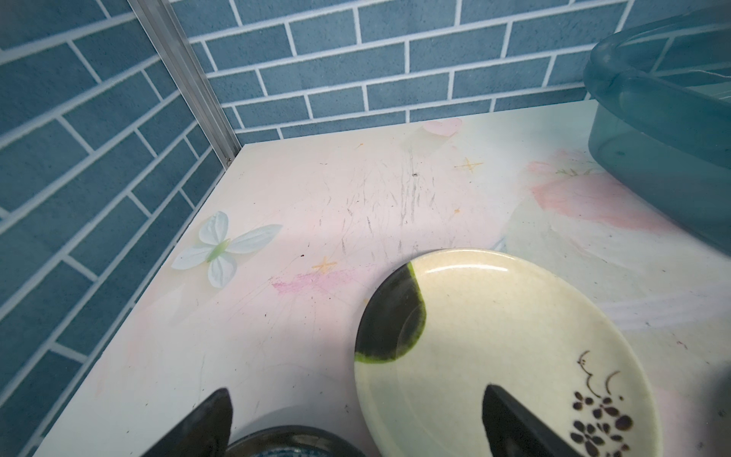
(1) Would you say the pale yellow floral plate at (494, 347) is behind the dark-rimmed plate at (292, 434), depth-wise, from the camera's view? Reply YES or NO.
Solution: YES.
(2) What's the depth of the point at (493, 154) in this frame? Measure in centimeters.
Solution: 30 centimeters.
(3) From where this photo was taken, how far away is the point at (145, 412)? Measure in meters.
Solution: 0.18 meters.
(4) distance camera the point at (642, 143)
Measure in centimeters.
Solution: 19 centimeters.
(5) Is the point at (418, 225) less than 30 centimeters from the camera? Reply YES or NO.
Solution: YES.
